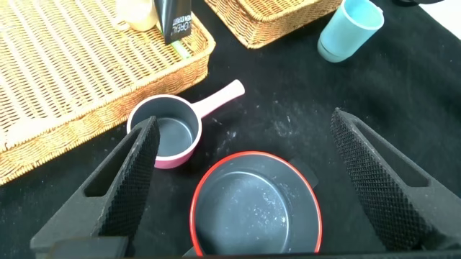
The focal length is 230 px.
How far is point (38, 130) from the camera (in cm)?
23.5
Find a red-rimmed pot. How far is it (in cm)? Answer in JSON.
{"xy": [255, 218], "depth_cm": 30.9}
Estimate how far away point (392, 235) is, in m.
0.083
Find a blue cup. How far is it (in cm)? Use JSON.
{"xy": [336, 38], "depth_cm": 41.5}
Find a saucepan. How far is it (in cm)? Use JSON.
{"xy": [180, 114], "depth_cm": 32.6}
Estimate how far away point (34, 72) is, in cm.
32.3
